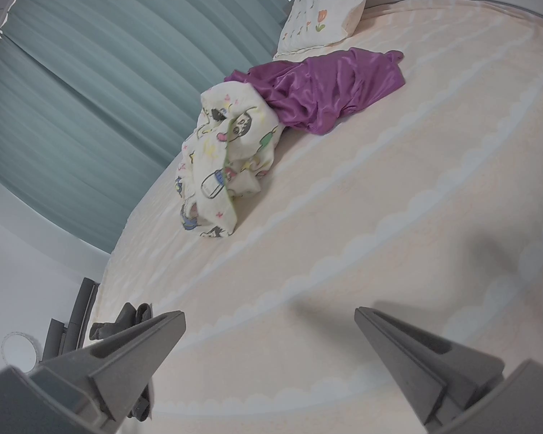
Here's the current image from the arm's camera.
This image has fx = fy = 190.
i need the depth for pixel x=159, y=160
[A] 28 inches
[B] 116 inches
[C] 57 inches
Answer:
[C] 57 inches
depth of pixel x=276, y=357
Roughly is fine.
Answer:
5 inches
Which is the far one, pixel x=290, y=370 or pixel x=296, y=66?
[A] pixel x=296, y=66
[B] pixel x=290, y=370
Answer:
[A] pixel x=296, y=66
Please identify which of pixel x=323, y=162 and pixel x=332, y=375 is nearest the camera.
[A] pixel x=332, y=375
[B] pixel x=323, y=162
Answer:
[A] pixel x=332, y=375
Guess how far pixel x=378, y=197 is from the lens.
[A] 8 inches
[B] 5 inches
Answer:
[B] 5 inches
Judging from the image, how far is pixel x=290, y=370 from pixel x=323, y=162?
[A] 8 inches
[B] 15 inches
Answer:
[A] 8 inches
